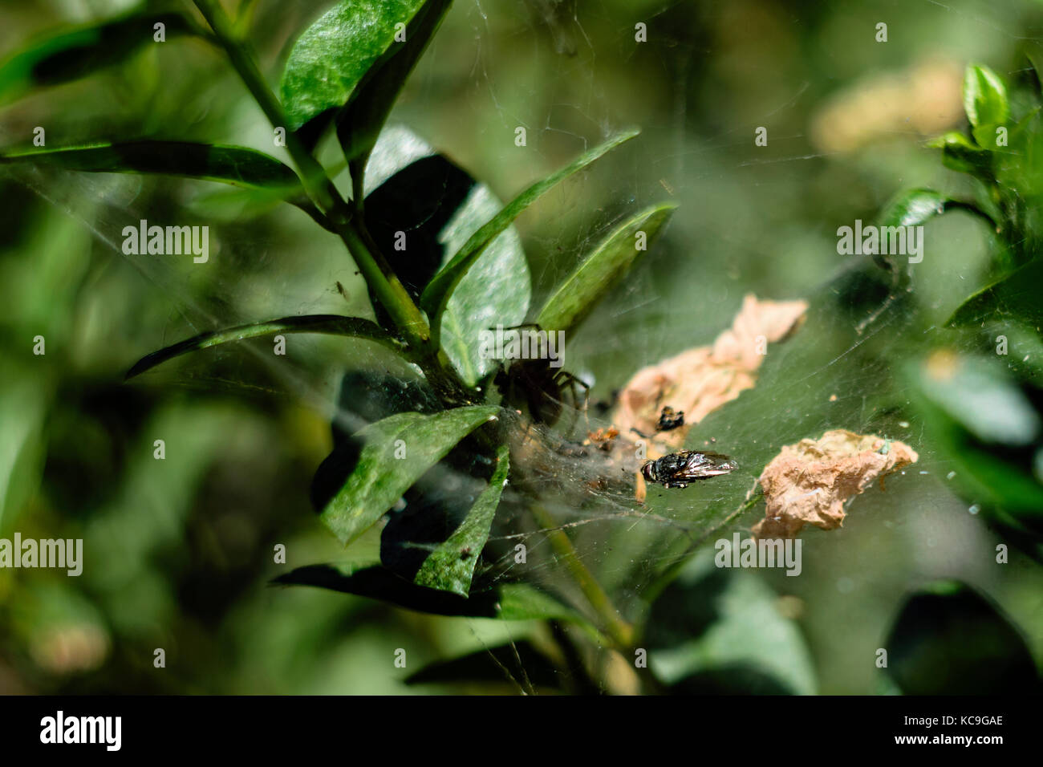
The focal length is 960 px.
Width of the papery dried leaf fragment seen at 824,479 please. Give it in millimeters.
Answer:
~8 mm
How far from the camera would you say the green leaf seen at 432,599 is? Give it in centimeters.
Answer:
~8.5 cm
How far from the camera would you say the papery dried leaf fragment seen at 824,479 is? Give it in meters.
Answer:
~0.087 m
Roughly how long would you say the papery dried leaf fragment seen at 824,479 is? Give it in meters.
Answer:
~0.015 m
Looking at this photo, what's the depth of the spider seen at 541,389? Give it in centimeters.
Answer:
~8.5 cm
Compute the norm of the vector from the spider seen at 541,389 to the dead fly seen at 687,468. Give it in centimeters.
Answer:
~1.8 cm
